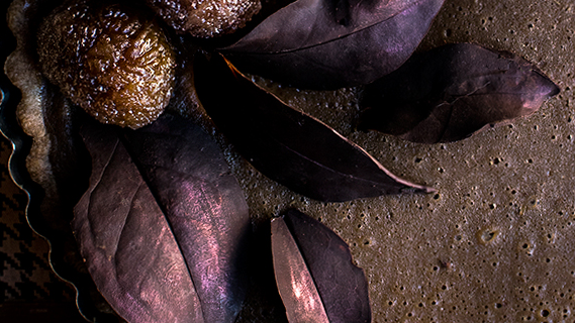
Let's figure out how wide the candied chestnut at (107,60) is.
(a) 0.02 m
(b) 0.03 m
b
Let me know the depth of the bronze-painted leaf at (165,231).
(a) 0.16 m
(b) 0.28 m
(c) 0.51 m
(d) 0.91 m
b
